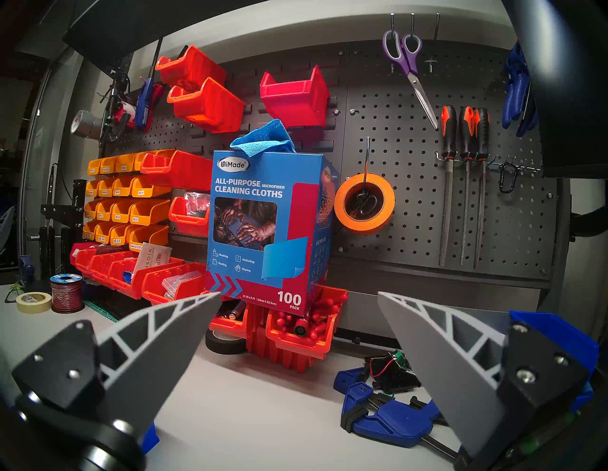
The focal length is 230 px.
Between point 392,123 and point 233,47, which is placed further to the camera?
point 233,47

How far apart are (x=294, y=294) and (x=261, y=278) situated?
0.06m

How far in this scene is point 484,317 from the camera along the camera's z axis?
38.5 centimetres

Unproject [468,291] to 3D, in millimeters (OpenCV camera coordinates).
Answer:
(355, 122, 446)

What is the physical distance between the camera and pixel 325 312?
35.5cm

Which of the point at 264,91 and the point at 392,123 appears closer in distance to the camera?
the point at 264,91

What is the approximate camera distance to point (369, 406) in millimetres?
321

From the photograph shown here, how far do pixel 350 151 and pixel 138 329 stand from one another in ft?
1.63

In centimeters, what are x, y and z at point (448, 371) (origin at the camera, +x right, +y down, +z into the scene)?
(4.5, 4.2, 6.3)

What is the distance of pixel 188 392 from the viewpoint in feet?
1.10

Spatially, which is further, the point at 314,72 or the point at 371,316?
the point at 371,316

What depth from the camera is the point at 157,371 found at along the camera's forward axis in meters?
0.06

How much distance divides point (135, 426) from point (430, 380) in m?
0.09

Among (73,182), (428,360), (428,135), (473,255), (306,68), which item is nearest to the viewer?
(428,360)

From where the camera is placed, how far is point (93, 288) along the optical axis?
0.63m

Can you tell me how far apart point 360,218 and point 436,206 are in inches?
6.09

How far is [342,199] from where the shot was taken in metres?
0.44

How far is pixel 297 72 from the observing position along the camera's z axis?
1.711 feet

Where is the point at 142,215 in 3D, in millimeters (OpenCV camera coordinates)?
(-459, -52, 631)

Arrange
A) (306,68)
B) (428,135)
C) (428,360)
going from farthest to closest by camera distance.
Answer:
(306,68) > (428,135) > (428,360)

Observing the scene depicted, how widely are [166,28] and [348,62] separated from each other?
62.3 cm

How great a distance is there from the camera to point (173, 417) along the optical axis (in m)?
0.28

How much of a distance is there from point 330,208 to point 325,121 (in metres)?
0.22
